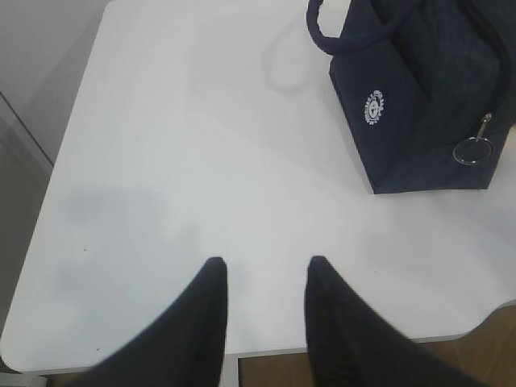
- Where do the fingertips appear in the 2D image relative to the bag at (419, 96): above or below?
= below
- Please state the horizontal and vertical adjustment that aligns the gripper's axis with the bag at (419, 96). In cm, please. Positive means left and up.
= (-12.7, 2.0)
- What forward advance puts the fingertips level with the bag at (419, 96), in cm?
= 22.6
